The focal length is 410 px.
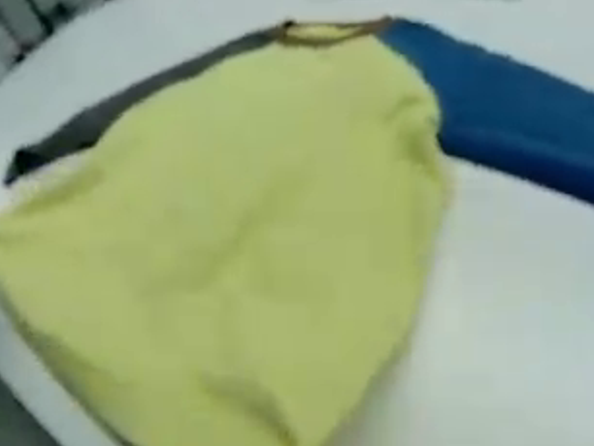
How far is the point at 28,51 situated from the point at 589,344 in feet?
21.24

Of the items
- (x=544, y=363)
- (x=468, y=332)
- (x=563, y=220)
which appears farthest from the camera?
(x=563, y=220)

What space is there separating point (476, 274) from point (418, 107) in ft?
0.44

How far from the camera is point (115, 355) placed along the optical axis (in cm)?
18.7

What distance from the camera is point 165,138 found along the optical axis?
0.34 meters

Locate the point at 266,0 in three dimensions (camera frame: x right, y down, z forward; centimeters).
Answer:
(-4.6, -36.1, 58.6)

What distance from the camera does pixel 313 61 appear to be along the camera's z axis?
36.6 cm

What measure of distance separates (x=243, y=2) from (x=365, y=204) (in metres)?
0.56

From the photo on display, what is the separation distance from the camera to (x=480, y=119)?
0.825 ft

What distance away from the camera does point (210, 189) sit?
10.36 inches

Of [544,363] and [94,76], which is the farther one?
[94,76]

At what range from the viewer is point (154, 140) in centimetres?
34.3

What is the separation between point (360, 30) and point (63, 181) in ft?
1.07

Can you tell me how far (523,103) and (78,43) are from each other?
3.882 ft

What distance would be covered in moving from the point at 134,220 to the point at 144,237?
23 mm

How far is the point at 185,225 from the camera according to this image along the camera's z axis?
247 millimetres

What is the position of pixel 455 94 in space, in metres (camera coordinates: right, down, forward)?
(0.116, -0.099, 0.277)

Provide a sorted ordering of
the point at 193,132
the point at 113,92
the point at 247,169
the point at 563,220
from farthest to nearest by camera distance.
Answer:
the point at 113,92
the point at 193,132
the point at 247,169
the point at 563,220

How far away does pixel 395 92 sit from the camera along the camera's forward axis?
0.29m

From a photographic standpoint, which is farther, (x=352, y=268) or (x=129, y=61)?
(x=129, y=61)

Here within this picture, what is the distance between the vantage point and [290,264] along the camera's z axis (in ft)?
0.66

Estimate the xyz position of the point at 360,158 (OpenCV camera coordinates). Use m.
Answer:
(0.040, -0.041, 0.253)

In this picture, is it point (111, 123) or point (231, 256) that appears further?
point (111, 123)
